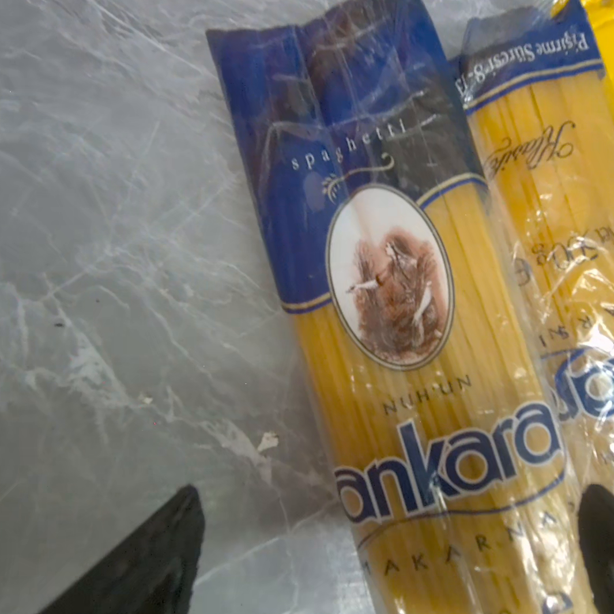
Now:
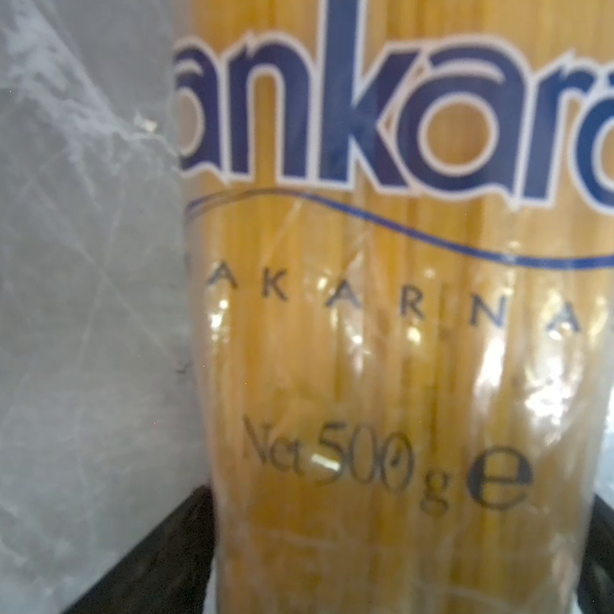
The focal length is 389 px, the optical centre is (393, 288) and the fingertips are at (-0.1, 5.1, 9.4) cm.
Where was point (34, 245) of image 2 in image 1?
[62, 479]
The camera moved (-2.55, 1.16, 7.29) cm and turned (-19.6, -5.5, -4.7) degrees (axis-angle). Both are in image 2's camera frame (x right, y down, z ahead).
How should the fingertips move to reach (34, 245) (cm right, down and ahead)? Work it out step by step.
Same point in image 1: (62, 479)
Lens distortion: small
Without the rotation = (62, 479) rotated by (19.6, 5.5, 4.7) degrees = (138, 304)
Parallax in x = 138 - 34 = 104 px
Pixels from centre = 138 - 393 = -255 px
Depth = (focal length × move right - pixels from centre × move ahead) / parallax = (389 × (-2.55) - (-255) × 7.29) / 104 = (-991.95 - (-1858.95)) / 104 = 867 / 104 = 8.3 cm
Right of the camera = (x - centre x) × depth / focal length = (34 - 393) × 8.3 / 389 = -7.7 cm
Down from the camera = (y - centre y) × depth / focal length = (245 - 288) × 8.3 / 389 = -0.9 cm
From the fingertips = (right, down, depth) - fingertips = (-7.7, -0.9, 8.3) - (-0.1, 5.1, 9.4) = (-7.6, -6.0, -1.1) cm
Would the fingertips close on that exact spot? no
